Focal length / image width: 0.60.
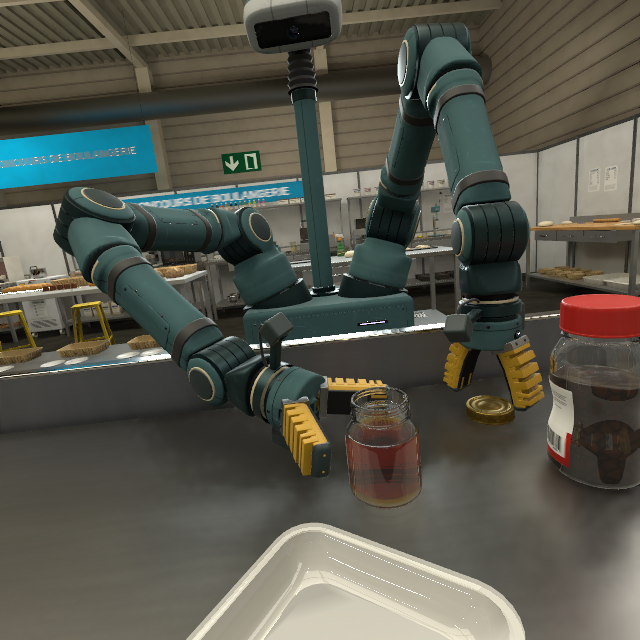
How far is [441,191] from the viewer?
6487 millimetres

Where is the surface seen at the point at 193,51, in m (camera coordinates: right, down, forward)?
(-3.160, -6.707, 9.790)

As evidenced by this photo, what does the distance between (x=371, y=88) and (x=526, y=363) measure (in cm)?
1076.5

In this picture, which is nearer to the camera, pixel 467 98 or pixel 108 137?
pixel 467 98

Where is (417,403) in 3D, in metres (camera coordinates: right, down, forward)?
(0.139, 0.119, 0.560)

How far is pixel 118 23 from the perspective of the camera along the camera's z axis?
27.120 ft

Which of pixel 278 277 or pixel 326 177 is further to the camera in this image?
pixel 326 177

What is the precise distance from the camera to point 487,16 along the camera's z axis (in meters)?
9.373

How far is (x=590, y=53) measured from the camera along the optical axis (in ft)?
20.914

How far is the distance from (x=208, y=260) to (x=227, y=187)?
123.1 cm

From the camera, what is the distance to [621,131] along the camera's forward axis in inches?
186.27

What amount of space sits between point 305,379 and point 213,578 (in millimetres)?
185

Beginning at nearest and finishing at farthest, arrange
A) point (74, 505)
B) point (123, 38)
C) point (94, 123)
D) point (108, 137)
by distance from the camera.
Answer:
point (74, 505) < point (108, 137) < point (123, 38) < point (94, 123)

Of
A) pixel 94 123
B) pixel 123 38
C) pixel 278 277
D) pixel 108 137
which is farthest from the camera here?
pixel 94 123

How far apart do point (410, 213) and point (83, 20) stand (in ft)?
34.116

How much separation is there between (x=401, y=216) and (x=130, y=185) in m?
11.376

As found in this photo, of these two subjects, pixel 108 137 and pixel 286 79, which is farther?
pixel 286 79

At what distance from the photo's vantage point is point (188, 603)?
28.6 centimetres

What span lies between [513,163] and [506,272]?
713.6cm

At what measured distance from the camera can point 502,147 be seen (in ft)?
30.887

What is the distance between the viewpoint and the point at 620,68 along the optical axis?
5.833 metres

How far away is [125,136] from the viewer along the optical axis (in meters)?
7.872

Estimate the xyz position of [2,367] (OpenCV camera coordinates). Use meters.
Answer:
(-3.019, 0.452, 3.727)
